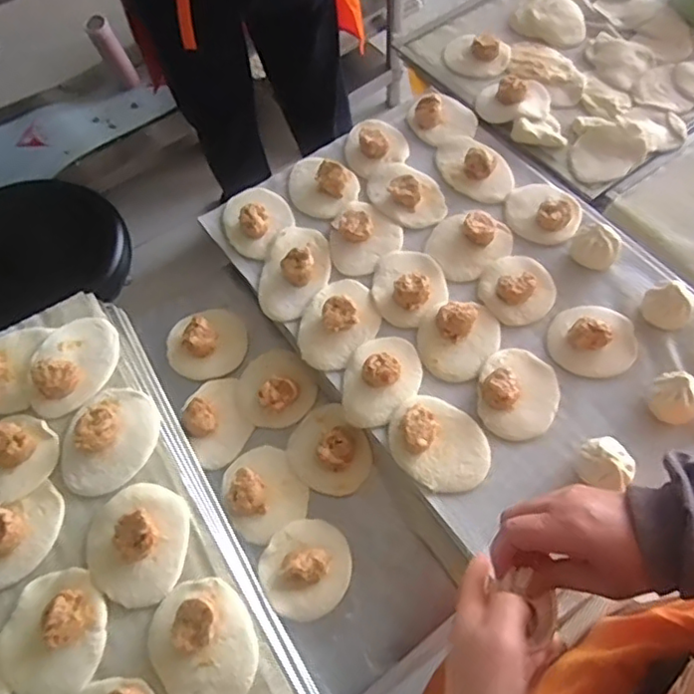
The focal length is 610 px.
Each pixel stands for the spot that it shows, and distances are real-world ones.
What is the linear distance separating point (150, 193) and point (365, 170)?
1229mm

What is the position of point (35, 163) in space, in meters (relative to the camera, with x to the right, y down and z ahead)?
(-0.866, -0.511, 1.700)

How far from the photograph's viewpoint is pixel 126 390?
64.8 cm

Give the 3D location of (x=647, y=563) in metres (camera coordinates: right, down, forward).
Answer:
(0.193, 0.139, 0.389)

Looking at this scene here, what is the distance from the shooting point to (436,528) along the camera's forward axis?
2.130 feet

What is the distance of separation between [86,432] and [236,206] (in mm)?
339

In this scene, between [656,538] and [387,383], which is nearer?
[656,538]

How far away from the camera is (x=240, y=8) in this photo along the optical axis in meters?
1.05

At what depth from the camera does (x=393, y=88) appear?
75.25 inches

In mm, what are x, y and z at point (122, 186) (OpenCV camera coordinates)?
(-663, -476, 1804)

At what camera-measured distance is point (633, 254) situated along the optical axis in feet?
2.37

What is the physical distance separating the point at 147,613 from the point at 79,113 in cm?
166.7

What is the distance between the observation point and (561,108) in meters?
0.84

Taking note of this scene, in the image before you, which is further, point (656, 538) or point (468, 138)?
point (468, 138)

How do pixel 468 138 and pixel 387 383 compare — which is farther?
pixel 468 138

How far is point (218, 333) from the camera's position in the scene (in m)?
0.75

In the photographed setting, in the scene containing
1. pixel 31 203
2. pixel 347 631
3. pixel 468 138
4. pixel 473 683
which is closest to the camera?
pixel 473 683

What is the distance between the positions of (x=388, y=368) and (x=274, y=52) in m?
0.83

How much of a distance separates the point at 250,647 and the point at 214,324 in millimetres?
366

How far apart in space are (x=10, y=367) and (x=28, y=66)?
1.72m

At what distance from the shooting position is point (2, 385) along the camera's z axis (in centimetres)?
65.0

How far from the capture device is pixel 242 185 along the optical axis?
4.721 ft

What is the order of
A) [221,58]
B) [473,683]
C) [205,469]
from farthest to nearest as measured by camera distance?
[221,58], [205,469], [473,683]
